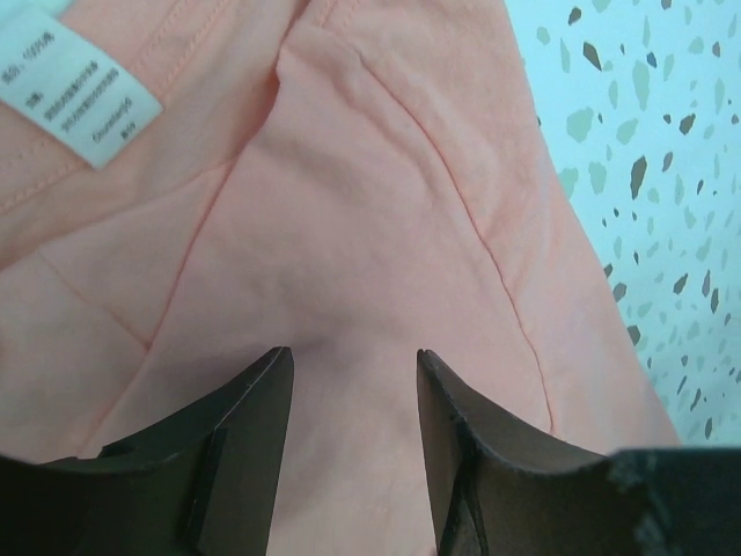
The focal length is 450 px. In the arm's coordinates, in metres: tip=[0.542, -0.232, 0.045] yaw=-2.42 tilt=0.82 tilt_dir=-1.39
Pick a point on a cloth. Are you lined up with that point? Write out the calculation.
Cloth: at (340, 194)
Spot straight below the gripper: (324, 338)
Gap right in the picture ≈ 0.006 m
Gap up in the picture ≈ 0.052 m
Picture right, in the arm's axes = (cos(yaw), sin(yaw)) = (cos(-2.42), sin(-2.42)) = (-0.751, -0.661)
Picture up, in the arm's axes = (-sin(yaw), cos(yaw)) = (0.661, -0.751)
Move = gap right * picture right + gap up * picture up = 0.006 * (-0.751, -0.661) + 0.052 * (0.661, -0.751) = (0.030, -0.043) m
Goal = tip + move = (0.542, -0.232) + (0.030, -0.043) = (0.572, -0.275) m
Length of the move = sqrt(0.030^2 + (-0.043)^2) = 0.052 m
Lined up (within 0.02 m)? 0.052 >= 0.02, so no
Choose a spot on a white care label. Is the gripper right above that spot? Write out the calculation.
White care label: at (58, 78)
Spot straight below the gripper: (324, 338)
Gap right in the picture ≈ -0.075 m
Gap up in the picture ≈ 0.081 m
Picture right, in the arm's axes = (cos(yaw), sin(yaw)) = (cos(-2.42), sin(-2.42)) = (-0.751, -0.661)
Picture up, in the arm's axes = (-sin(yaw), cos(yaw)) = (0.661, -0.751)
Move = gap right * picture right + gap up * picture up = -0.075 * (-0.751, -0.661) + 0.081 * (0.661, -0.751) = (0.110, -0.011) m
Goal = tip + move = (0.542, -0.232) + (0.110, -0.011) = (0.652, -0.243) m
Length of the move = sqrt(0.110^2 + (-0.011)^2) = 0.111 m
Lined up (within 0.02 m)? 0.111 >= 0.02, so no
